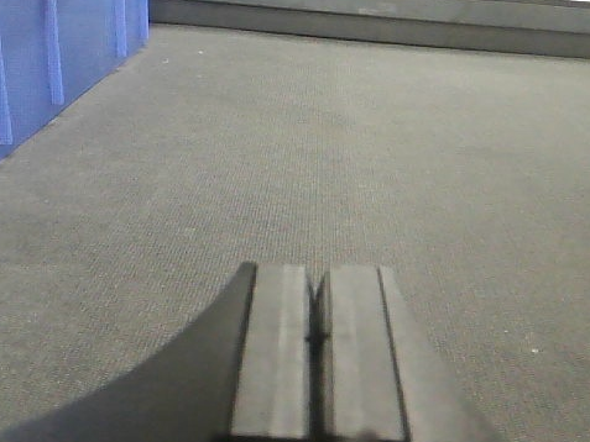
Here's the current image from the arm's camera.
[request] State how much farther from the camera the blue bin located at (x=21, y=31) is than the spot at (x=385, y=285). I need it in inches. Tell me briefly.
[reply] About 14.1 in.
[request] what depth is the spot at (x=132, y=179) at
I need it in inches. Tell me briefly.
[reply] Somewhere near 18.0 in.
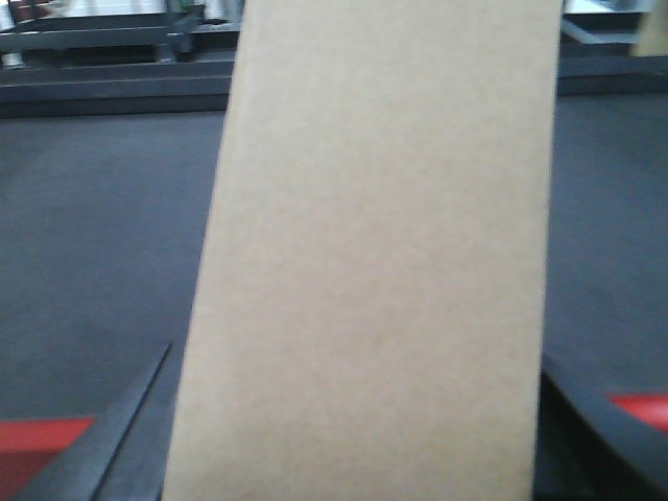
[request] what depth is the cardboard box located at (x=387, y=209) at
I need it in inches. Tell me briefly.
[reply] Somewhere near 3.3 in.
